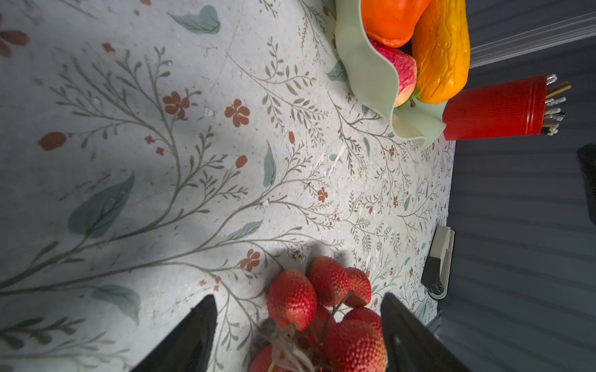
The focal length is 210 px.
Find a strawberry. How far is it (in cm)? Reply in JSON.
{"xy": [290, 295], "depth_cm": 14.1}
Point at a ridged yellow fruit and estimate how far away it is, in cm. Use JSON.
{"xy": [441, 36], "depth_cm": 18.4}
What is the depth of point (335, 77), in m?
0.204
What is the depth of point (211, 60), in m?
0.124
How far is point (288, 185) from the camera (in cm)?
17.2
